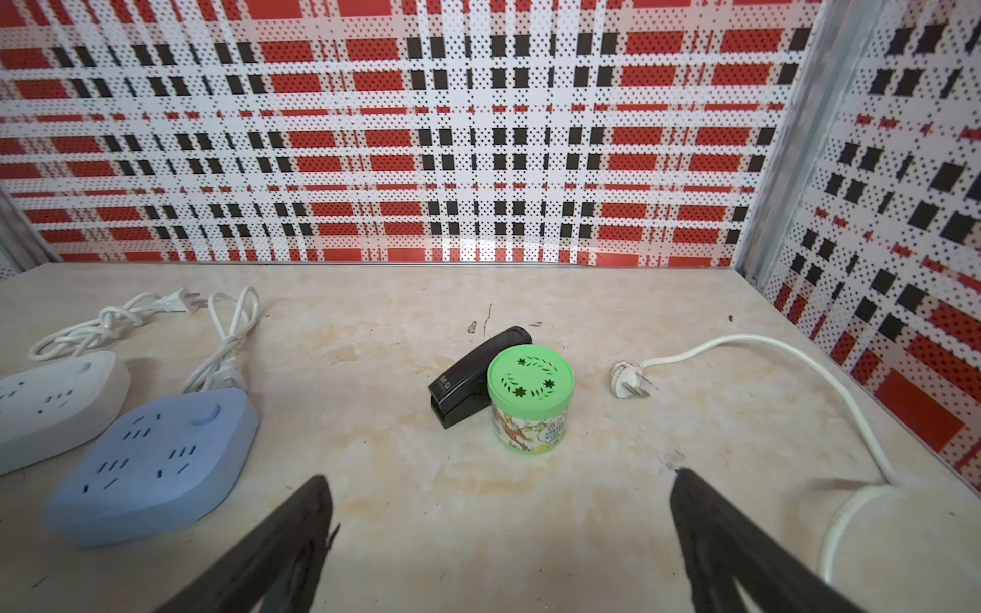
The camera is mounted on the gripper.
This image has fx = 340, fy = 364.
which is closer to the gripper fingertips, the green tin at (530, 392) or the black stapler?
green tin

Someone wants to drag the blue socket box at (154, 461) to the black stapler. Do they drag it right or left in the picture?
right

